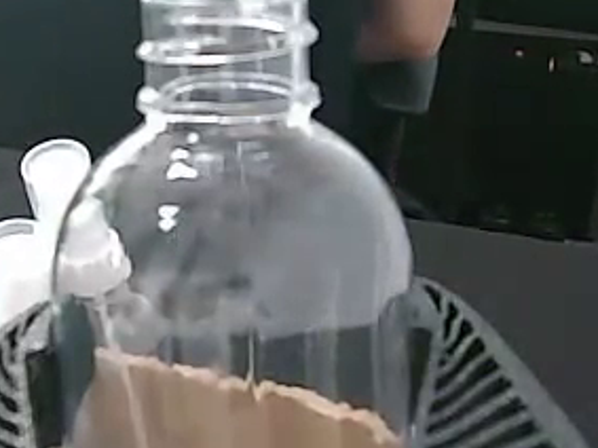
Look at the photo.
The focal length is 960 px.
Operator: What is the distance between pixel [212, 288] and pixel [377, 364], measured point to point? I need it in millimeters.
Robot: 22 mm
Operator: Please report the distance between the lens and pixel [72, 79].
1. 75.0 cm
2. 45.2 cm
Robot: 1
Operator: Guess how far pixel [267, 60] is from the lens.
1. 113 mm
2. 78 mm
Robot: 1
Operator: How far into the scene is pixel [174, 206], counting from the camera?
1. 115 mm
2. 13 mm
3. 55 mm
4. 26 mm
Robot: 1
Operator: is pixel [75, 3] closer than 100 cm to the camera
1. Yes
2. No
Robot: 1
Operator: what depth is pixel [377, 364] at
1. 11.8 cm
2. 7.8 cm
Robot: 1
